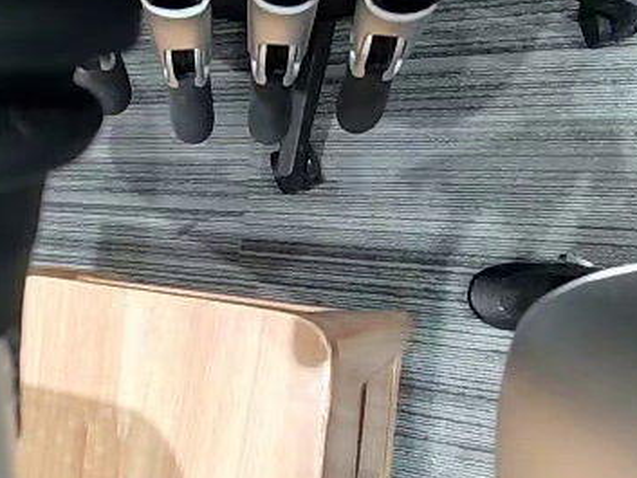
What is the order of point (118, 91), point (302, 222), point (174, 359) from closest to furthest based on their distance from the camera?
1. point (118, 91)
2. point (174, 359)
3. point (302, 222)

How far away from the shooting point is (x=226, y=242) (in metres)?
0.746

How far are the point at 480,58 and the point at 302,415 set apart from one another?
60.1 cm

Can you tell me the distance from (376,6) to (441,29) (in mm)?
632

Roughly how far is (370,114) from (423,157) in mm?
547

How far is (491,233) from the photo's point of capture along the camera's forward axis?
682mm

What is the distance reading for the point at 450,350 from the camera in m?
0.681

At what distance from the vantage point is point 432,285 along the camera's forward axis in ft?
2.268

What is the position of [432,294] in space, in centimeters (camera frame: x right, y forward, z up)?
(13.2, 69.0, -6.7)

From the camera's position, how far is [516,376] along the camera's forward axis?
179 mm

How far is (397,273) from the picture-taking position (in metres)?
0.700

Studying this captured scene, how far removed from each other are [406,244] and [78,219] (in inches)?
19.19

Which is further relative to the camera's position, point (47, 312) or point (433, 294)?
point (433, 294)

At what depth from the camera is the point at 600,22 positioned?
0.638 m

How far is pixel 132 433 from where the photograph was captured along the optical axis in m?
0.214

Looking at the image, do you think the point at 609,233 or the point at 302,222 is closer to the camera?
the point at 609,233

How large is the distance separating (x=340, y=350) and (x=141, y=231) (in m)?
0.623

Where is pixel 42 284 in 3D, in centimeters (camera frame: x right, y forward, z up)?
(-12.5, 22.9, -2.1)

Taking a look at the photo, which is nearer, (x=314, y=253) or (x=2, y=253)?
(x=2, y=253)

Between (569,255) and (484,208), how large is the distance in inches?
3.91

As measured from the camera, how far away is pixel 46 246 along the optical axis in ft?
2.645

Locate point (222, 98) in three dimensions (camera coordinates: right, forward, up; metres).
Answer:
(-0.136, 0.766, 0.201)

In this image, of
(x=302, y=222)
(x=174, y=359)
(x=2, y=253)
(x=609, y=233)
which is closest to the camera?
(x=2, y=253)
